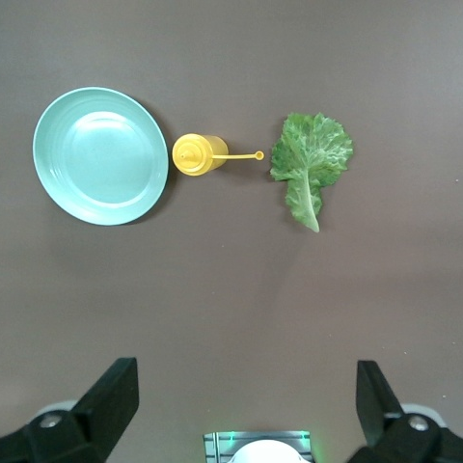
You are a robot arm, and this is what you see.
To shift the view from the green lettuce leaf toward the yellow bottle at x=199, y=154, should the camera pan right or left?
Options: left | right
Answer:
left
Would the mint-green plate at x=100, y=151 be in the half of this photo touching the neighbouring image if the neighbour went on the left?
Options: no | yes
Answer:
yes
If a strip of tape covers one side edge of the picture far enough to hide the yellow bottle at x=199, y=154 but not the green lettuce leaf, which edge is it on: left or right?
Options: right | left
Answer:
left
To set a cup down as far from the mint-green plate at x=100, y=151 as possible, which side of the image should it go on, left or right?
Options: right | left
Answer:
right
